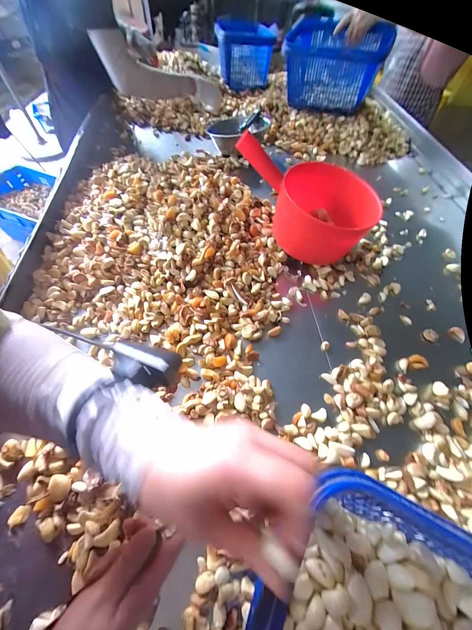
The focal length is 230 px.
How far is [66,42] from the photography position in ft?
2.17

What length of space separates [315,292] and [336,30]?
89.9 centimetres

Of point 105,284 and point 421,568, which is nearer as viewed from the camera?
point 421,568

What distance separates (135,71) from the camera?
669 millimetres

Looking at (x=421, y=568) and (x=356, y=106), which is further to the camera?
(x=356, y=106)

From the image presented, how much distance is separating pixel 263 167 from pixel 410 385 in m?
0.49

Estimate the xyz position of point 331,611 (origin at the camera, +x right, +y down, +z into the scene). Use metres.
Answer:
(0.081, 0.250, 0.196)

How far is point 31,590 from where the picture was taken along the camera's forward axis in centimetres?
26.5

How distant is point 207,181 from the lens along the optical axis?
1.916ft

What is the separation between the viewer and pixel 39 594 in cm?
26.2

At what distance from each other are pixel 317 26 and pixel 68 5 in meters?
0.70

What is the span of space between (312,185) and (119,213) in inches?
17.82

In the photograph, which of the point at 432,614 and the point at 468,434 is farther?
the point at 468,434

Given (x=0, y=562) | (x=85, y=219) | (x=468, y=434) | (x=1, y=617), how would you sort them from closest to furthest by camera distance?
(x=1, y=617) → (x=0, y=562) → (x=468, y=434) → (x=85, y=219)

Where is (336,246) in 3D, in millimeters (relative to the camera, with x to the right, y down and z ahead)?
(205, -140, 472)

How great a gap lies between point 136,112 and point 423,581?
1.32m

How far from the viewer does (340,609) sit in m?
0.19

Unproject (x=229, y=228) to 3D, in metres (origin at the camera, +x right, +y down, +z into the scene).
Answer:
(-0.015, -0.202, 0.544)

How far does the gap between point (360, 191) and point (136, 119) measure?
887 millimetres

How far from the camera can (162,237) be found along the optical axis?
515 mm

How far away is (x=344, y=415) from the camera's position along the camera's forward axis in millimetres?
379

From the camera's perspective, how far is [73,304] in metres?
0.47

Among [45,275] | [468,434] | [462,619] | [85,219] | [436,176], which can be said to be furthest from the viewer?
[436,176]
